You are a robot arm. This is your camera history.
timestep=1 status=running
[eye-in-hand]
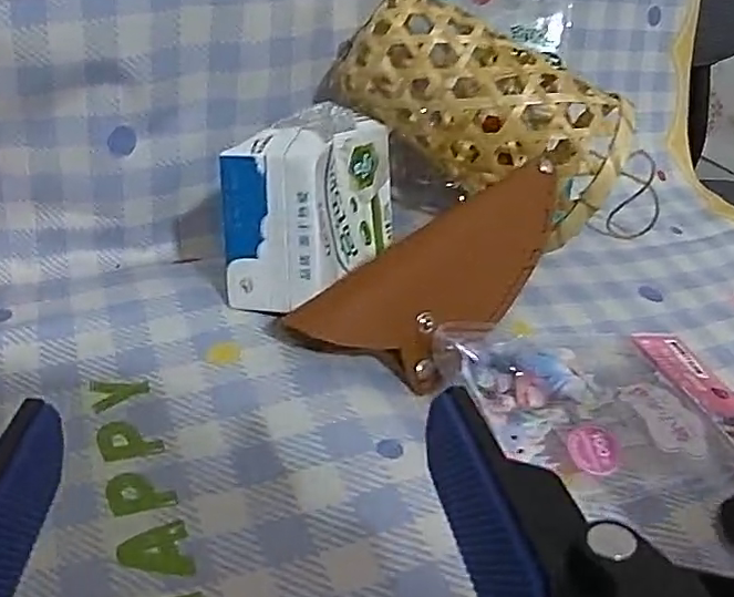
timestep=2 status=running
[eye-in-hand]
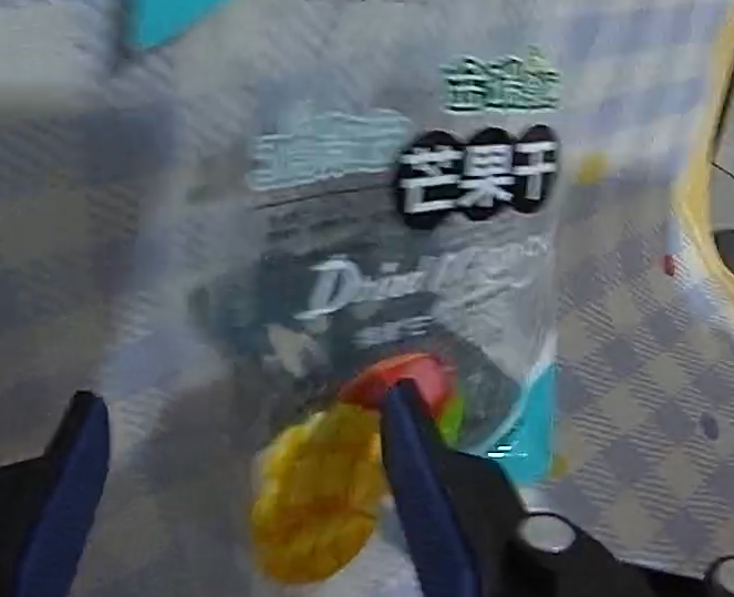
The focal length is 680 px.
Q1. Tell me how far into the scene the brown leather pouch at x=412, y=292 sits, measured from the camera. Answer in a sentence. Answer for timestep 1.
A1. It's about 261 mm away.

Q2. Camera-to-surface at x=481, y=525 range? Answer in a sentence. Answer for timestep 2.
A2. That's 88 mm.

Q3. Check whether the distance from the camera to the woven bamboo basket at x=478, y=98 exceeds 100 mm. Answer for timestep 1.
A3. yes

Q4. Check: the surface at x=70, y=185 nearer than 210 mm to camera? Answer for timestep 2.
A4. yes

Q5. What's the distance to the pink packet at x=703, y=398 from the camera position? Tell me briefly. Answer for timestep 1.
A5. 270 mm or so.

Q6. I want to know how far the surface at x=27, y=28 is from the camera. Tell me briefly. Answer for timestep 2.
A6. Maybe 76 mm.

